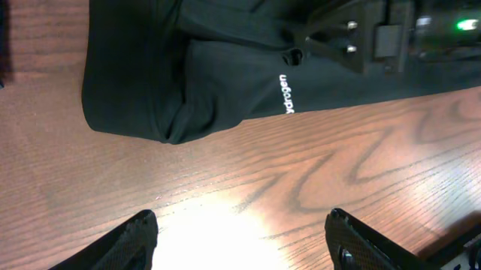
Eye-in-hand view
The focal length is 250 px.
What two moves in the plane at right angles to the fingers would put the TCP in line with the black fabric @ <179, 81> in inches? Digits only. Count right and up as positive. [-2.7, 0.4]
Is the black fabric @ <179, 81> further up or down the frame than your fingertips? up
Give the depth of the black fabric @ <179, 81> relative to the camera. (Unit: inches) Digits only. 10.3
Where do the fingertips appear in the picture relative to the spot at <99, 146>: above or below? below
